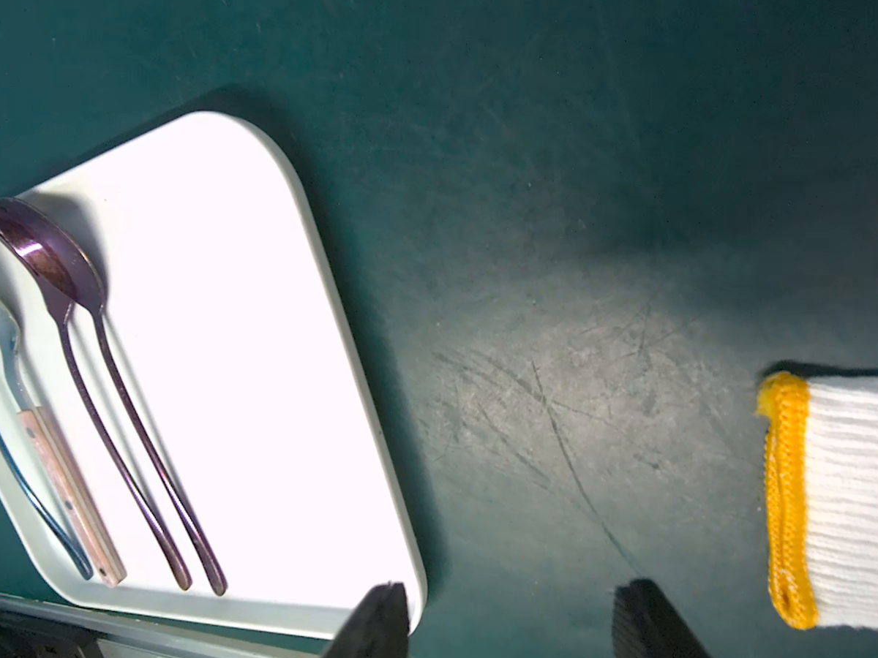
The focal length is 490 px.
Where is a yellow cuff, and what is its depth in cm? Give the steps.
Location: (781, 403)
Edge pixels: (782, 373), (792, 626)
Apparent size = sqrt((792 - 782)^2 + (626 - 373)^2) = 253 px
Real size: about 7.8 cm
Depth = focal length * real size / apparent size = 490 * 7.8 / 253 = 15.1 cm
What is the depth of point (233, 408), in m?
0.230
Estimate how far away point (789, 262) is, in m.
0.138
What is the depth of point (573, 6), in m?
0.137
